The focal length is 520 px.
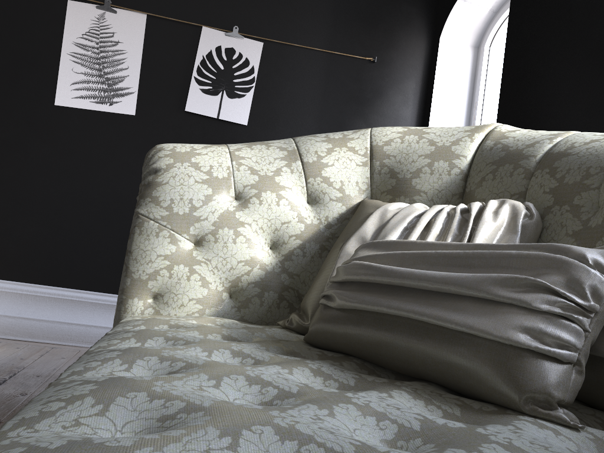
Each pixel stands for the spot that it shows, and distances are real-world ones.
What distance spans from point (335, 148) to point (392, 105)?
221cm

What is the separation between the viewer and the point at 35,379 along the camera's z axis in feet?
7.26

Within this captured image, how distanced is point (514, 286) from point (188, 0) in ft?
10.7

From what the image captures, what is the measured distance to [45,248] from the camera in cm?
310

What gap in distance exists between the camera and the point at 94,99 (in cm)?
320

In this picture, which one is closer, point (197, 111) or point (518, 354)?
point (518, 354)

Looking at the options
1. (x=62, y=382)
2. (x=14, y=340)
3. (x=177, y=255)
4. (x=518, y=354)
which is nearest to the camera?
(x=62, y=382)

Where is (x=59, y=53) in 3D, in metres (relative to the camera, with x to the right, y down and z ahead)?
(-1.47, -1.11, 3.17)

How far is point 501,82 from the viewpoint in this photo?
2.81 m

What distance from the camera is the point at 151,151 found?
1600mm

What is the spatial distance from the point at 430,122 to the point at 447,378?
10.3 ft

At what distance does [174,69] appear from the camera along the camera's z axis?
10.9 ft

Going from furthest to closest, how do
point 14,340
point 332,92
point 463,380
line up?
1. point 332,92
2. point 14,340
3. point 463,380

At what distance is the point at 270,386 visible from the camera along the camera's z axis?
605 millimetres

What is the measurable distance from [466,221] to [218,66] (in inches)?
102

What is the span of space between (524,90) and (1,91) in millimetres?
2922

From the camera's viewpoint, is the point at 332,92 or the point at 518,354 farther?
the point at 332,92

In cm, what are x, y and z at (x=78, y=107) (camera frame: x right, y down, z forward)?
(-136, -79, 318)

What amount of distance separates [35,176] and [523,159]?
279 centimetres

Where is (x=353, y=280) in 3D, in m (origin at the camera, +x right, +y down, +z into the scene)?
(0.09, 0.08, 0.93)

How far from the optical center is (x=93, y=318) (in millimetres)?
3126

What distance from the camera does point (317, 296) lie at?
4.02 ft

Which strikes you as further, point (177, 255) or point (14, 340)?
point (14, 340)
